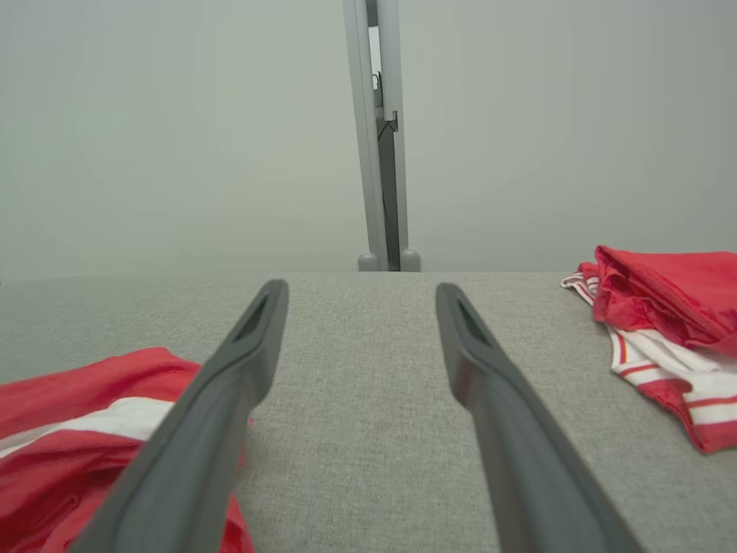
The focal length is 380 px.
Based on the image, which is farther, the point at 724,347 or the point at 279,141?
the point at 279,141

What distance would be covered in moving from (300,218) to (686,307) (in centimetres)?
64.3

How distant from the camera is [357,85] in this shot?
0.65 metres

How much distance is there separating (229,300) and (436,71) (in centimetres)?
49.6

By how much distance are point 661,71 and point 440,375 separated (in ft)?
2.06

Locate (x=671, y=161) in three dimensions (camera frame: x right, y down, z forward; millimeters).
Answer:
(498, -189, 616)

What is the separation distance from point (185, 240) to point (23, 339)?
1.657 ft

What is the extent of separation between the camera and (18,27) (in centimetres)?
68.6

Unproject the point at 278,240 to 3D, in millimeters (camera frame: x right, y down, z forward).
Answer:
(-192, -77, 789)

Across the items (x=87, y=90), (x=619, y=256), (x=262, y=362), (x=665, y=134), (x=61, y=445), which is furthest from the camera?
(x=87, y=90)

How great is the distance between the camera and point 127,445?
0.16m

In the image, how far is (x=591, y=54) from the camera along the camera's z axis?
1.881ft

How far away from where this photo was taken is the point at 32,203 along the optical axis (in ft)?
2.79

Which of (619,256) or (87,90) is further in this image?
(87,90)

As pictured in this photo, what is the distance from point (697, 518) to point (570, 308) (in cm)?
18.6

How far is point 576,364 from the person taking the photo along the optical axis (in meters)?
0.25

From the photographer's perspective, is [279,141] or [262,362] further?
[279,141]

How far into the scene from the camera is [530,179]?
66.8 cm

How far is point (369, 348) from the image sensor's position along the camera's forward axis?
0.926 ft

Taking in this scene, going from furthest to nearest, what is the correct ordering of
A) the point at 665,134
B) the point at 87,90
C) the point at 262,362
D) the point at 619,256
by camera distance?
the point at 87,90
the point at 665,134
the point at 619,256
the point at 262,362

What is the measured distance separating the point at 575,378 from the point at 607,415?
0.03m

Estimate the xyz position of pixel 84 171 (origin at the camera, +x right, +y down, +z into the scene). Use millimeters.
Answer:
(-611, -225, 796)

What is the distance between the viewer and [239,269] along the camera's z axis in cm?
82.8
